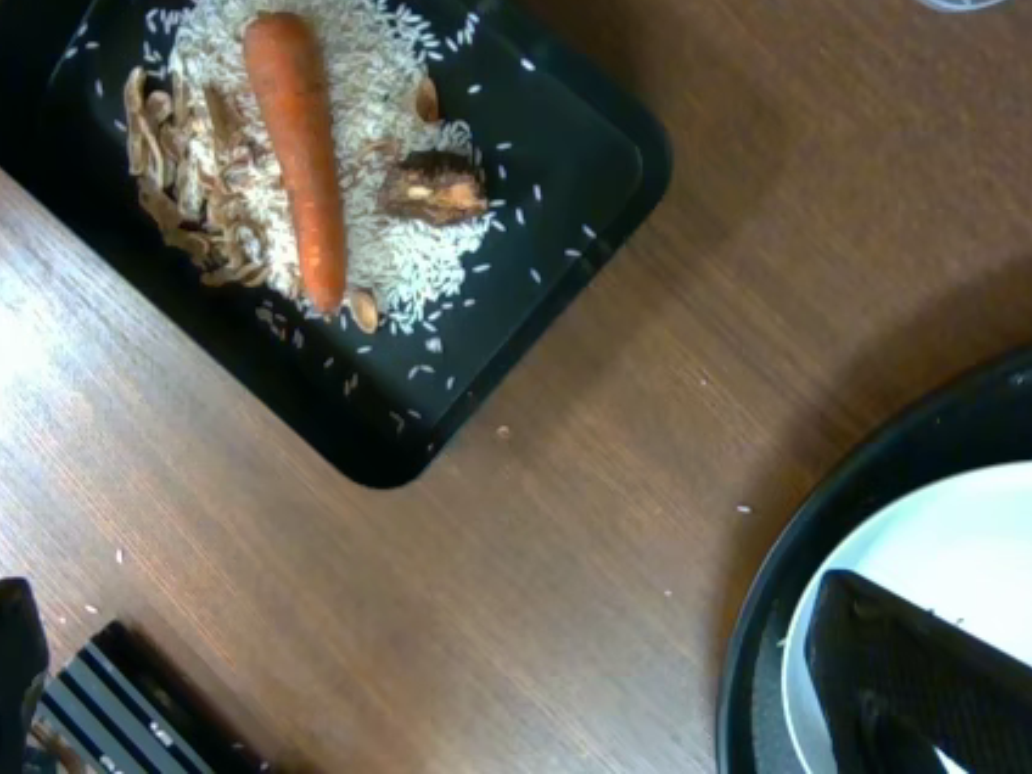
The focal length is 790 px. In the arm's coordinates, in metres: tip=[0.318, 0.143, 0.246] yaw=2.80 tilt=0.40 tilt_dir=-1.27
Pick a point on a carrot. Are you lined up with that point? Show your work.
Carrot: at (281, 52)
Spot straight below the gripper: (577, 338)
Error right in the picture ~ -0.120 m
Error up in the picture ~ 0.116 m
Picture right, in the arm's axes = (cos(yaw), sin(yaw)) = (cos(2.80), sin(2.80)) = (-0.942, 0.335)
Picture up, in the arm's axes = (-sin(yaw), cos(yaw)) = (-0.335, -0.942)
Move = error right * picture right + error up * picture up = -0.120 * (-0.942, 0.335) + 0.116 * (-0.335, -0.942) = (0.074, -0.149) m
Target = tip + move = (0.318, 0.143) + (0.074, -0.149) = (0.392, -0.006) m
Distance to move = sqrt(0.074**2 + (-0.149)**2) = 0.166 m
Lined up (within 0.02 m)? 0.166 >= 0.02, so no
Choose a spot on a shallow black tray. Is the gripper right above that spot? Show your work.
Shallow black tray: at (66, 35)
Spot straight below the gripper: (577, 338)
Error right in the picture ~ -0.242 m
Error up in the picture ~ 0.134 m
Picture right, in the arm's axes = (cos(yaw), sin(yaw)) = (cos(2.80), sin(2.80)) = (-0.942, 0.335)
Picture up, in the arm's axes = (-sin(yaw), cos(yaw)) = (-0.335, -0.942)
Move = error right * picture right + error up * picture up = -0.242 * (-0.942, 0.335) + 0.134 * (-0.335, -0.942) = (0.183, -0.207) m
Target = tip + move = (0.318, 0.143) + (0.183, -0.207) = (0.501, -0.064) m
Distance to move = sqrt(0.183**2 + (-0.207)**2) = 0.276 m
Lined up (within 0.02 m)? 0.276 >= 0.02, so no
